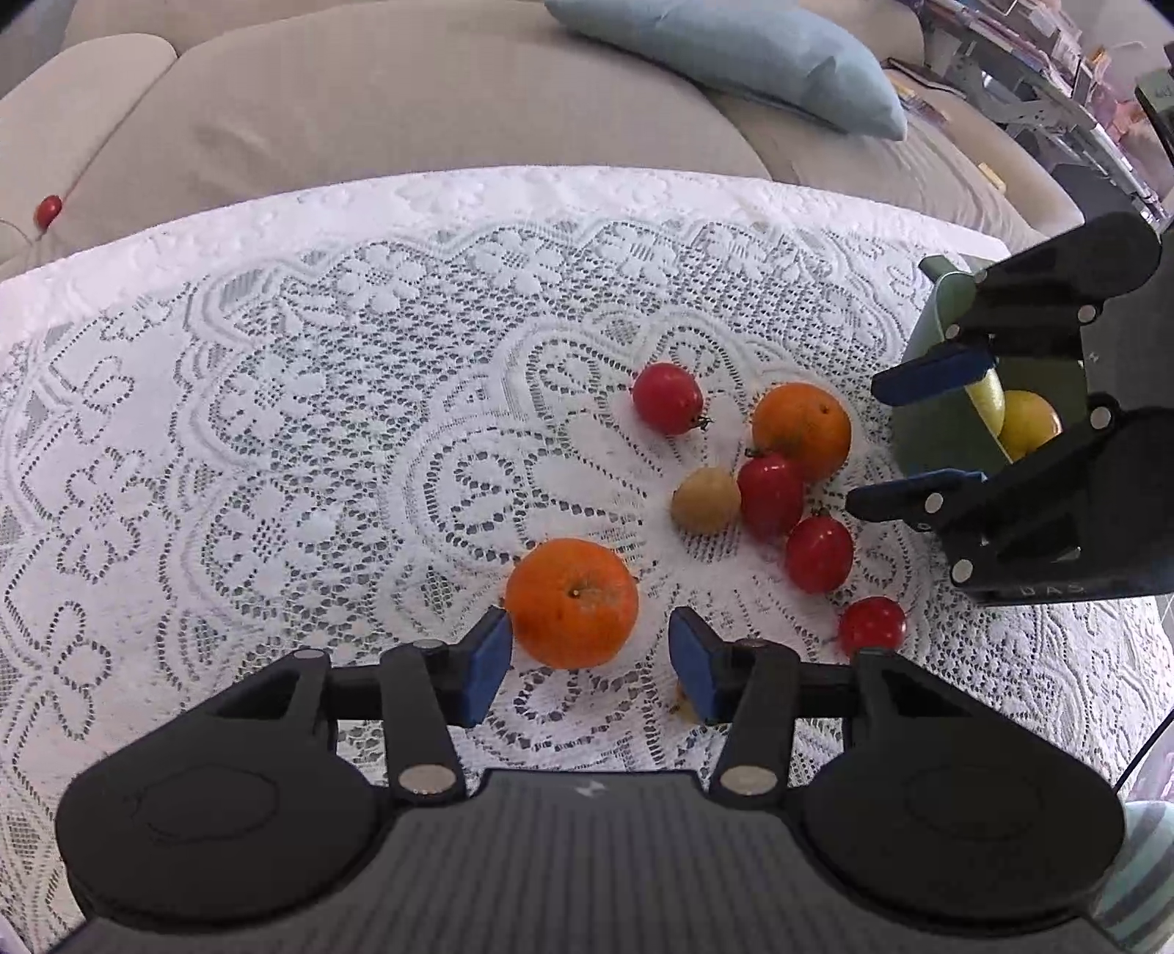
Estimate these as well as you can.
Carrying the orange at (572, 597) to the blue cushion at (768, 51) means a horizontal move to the right in the frame.
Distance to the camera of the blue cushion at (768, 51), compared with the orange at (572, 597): farther.
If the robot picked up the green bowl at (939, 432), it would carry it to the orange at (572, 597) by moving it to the left in the frame.
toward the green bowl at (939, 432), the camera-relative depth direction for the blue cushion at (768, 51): closer
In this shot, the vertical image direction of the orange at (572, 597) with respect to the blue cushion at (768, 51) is down.
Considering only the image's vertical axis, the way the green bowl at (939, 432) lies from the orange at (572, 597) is up.
